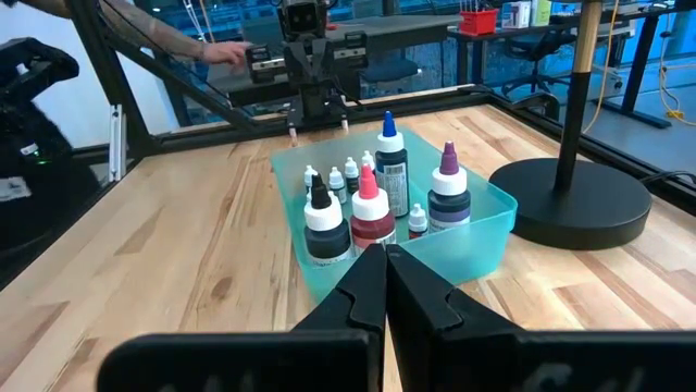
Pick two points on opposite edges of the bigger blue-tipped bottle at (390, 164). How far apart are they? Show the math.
True size ≈ 3.2 cm
Endpoints: (376, 165), (406, 163)
Apparent size = √((406 - 376)² + (165 - 163)²) = 30 px
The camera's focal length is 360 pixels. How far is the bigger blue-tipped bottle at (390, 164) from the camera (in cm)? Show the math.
Distance = focal length · true size / apparent size = 360 · 3.2 / 30 = 38.4 cm
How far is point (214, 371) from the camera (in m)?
0.036
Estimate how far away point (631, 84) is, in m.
2.848
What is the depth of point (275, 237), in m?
0.407
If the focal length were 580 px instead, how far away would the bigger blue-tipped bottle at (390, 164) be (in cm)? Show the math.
Distance = focal length · true size / apparent size = 580 · 3.2 / 30 = 61.9 cm
